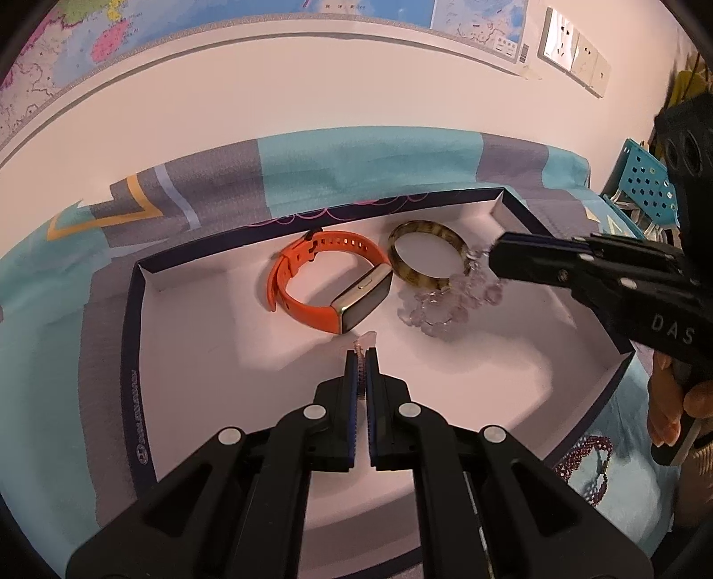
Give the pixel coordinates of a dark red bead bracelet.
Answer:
(588, 463)

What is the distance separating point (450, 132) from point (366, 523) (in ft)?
1.122

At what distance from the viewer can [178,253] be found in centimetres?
14.0

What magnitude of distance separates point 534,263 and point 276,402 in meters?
0.138

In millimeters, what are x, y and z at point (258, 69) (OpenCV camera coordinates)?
(-80, -172, 155)

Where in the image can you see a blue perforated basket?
(641, 178)

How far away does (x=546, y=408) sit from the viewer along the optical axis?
5.00 inches

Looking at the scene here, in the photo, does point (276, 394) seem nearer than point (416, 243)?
Yes

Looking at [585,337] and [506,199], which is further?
[506,199]

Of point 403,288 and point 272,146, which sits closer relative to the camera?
point 403,288

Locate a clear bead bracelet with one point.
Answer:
[450,302]

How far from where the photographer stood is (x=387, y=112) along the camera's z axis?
22.8cm

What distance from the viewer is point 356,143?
0.746ft

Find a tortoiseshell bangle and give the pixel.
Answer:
(428, 258)

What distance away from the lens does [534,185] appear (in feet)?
1.136

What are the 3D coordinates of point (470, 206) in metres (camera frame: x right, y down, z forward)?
(0.097, -0.070, 0.216)

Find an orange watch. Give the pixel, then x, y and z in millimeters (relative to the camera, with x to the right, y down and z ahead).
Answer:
(330,285), at (-17, -1, 166)

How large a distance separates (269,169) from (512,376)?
23.9 cm

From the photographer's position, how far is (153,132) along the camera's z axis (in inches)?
5.95

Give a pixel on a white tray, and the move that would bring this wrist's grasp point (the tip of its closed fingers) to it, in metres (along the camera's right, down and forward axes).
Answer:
(187, 356), offset (-0.095, 0.003, -0.003)

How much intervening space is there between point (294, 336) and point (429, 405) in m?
0.080

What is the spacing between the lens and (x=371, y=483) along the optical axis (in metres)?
0.102

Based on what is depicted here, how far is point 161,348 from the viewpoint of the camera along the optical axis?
127 millimetres
